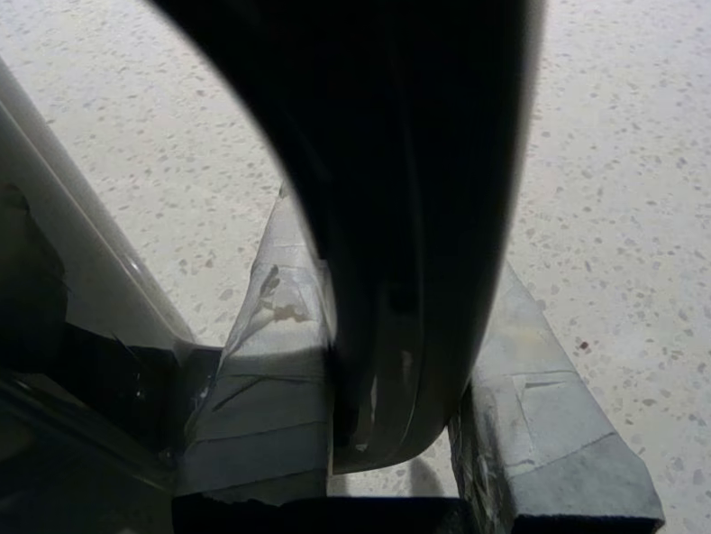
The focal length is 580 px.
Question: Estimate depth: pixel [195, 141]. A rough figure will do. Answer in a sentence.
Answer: Relative to the camera, pixel [195, 141] sits at a depth of 27 cm.

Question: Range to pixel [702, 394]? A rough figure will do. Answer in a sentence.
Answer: In camera coordinates, pixel [702, 394] has a depth of 20 cm.

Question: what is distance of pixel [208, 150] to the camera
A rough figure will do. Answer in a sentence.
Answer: The image puts pixel [208, 150] at a depth of 27 cm.

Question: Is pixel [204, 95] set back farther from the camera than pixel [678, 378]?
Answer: Yes.

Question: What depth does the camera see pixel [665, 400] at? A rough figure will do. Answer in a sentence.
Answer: From where the picture was taken, pixel [665, 400] is about 20 cm away.

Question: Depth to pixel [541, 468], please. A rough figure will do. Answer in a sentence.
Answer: Seen from the camera, pixel [541, 468] lies at a depth of 7 cm.

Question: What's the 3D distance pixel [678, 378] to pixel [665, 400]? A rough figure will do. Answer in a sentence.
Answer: Pixel [678, 378] and pixel [665, 400] sit about 1 cm from each other.

